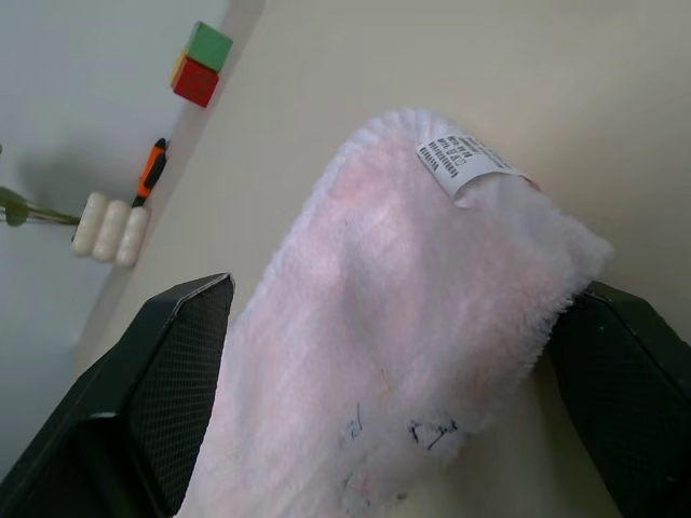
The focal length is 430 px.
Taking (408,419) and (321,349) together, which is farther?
(321,349)

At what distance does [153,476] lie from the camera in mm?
61

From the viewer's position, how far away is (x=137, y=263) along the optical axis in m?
0.58

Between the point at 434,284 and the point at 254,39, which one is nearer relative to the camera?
the point at 434,284

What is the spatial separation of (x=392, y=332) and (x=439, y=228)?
0.03m

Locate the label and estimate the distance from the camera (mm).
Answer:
(468,165), 94 mm

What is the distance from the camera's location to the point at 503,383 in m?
0.08

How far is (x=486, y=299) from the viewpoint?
0.08 meters

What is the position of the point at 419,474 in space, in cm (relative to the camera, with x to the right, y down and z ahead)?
(1.7, 4.7, 9.1)

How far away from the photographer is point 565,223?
0.246 ft

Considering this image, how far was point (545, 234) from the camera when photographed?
0.246 feet

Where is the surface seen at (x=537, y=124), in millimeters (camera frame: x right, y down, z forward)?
(52, -35, 111)

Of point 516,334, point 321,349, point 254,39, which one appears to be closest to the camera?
point 516,334

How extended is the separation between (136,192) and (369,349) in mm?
708

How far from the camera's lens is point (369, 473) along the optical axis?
9.8cm

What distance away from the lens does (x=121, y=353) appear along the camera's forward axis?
0.06 meters

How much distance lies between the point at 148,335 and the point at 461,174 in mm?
70

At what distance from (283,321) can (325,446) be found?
0.182ft
